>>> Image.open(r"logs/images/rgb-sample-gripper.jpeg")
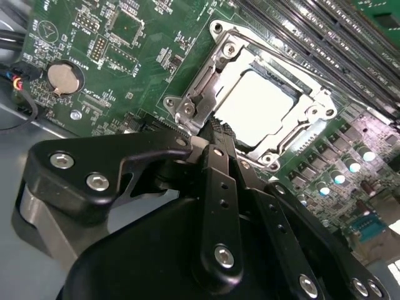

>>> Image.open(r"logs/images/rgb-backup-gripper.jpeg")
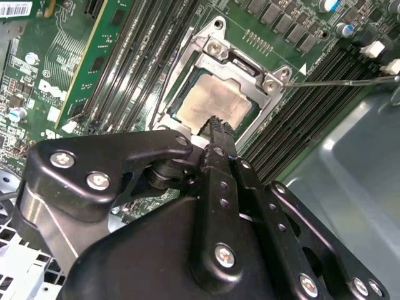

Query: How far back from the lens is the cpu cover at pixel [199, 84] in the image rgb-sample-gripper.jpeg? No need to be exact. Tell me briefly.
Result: Depth: 16 cm.
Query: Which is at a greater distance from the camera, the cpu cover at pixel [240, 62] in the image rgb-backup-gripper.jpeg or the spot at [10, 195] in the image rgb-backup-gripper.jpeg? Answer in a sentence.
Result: That's the spot at [10, 195] in the image rgb-backup-gripper.jpeg.
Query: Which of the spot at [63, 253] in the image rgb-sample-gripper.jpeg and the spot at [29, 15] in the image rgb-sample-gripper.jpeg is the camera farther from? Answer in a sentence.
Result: The spot at [29, 15] in the image rgb-sample-gripper.jpeg is farther.
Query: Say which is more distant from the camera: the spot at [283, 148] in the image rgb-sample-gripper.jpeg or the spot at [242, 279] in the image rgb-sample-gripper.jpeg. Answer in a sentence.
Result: The spot at [283, 148] in the image rgb-sample-gripper.jpeg sits farther back.
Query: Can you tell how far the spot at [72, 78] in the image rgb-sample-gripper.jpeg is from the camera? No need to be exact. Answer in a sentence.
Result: I'd estimate 16 cm.
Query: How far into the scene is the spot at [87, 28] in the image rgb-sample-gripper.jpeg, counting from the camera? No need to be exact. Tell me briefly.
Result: Around 15 cm.
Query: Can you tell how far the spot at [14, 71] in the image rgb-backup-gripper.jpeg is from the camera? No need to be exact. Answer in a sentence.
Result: I'd say 17 cm.
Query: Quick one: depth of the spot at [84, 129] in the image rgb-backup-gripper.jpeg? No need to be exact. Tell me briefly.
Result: Roughly 19 cm from the viewpoint.
